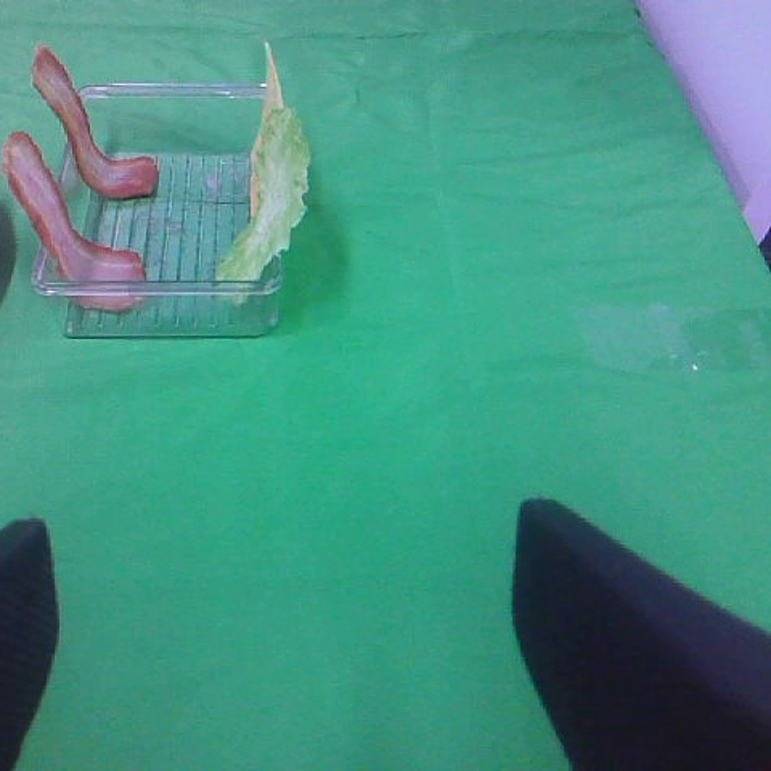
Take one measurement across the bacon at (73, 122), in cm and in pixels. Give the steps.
Actual size ≈ 9.8 cm
Edge pixels: (32, 78), (142, 195)
Size in pixels = √((142 − 32)² + (195 − 78)²) = 161 px
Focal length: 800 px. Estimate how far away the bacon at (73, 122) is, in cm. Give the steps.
Distance from the camera = focal length × actual size / size in pixels = 800 × 9.8 / 161 = 48.7 cm
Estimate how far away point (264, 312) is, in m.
0.459
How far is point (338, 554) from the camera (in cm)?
37.3
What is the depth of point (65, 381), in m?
0.435
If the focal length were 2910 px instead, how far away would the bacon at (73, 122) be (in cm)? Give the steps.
Distance from the camera = focal length × actual size / size in pixels = 2910 × 9.8 / 161 = 177.1 cm
